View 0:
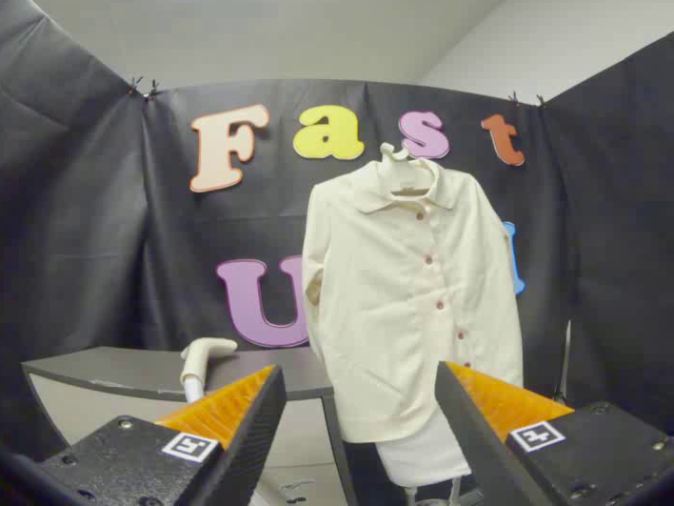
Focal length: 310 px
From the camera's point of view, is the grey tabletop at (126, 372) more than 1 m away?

Nope

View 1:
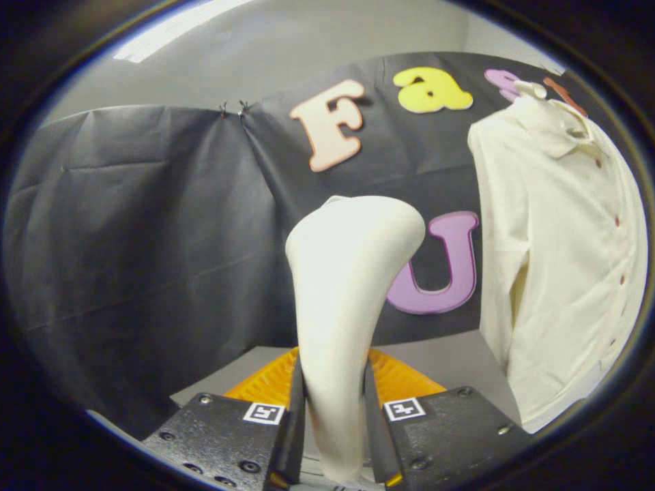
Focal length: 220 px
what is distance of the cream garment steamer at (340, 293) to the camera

Around 0.111 m

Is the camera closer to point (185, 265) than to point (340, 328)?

Nope

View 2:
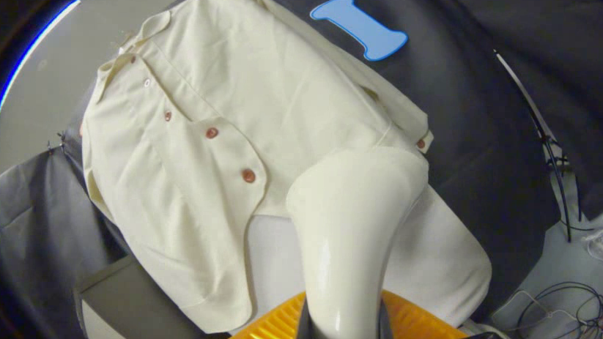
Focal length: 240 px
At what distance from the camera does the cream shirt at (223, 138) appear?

Around 0.257 m

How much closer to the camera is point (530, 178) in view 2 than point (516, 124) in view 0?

0.659 m

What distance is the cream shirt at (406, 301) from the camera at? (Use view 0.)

Around 0.593 m

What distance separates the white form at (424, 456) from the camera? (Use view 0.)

Around 0.467 m

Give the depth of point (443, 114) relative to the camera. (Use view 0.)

Around 1.119 m

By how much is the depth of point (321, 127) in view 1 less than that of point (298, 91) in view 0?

0.426 m

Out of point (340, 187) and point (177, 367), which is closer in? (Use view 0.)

Point (177, 367)

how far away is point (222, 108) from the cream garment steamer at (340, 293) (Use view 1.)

Around 0.964 m

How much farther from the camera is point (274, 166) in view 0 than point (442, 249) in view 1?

0.446 m

